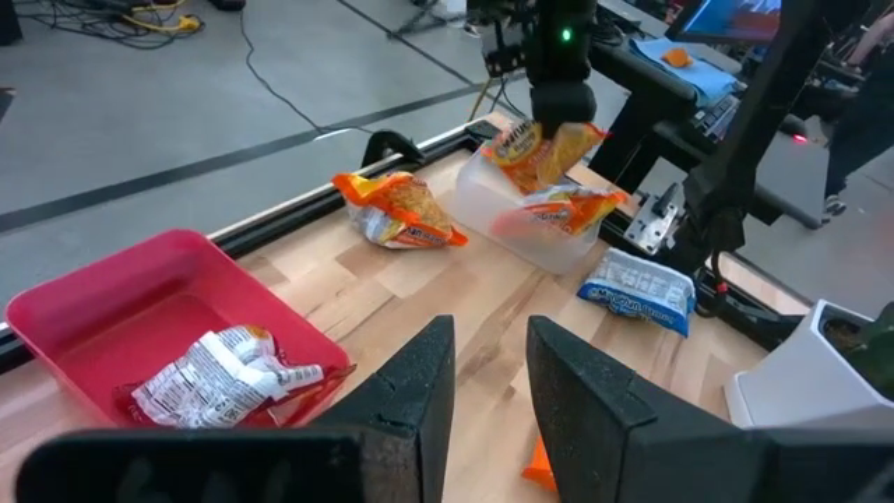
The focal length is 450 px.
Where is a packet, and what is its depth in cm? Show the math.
Pixel: (396, 214)
Endpoints: (398, 172), (400, 247)
Size in pixels = √((400 - 398)² + (247 - 172)²) = 75 px
Real size ≈ 8.1 cm
Depth = focal length · real size / size in pixels = 450 · 8.1 / 75 = 48.6 cm
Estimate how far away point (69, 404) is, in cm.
30.5
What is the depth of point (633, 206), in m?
0.765
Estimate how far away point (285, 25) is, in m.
2.990
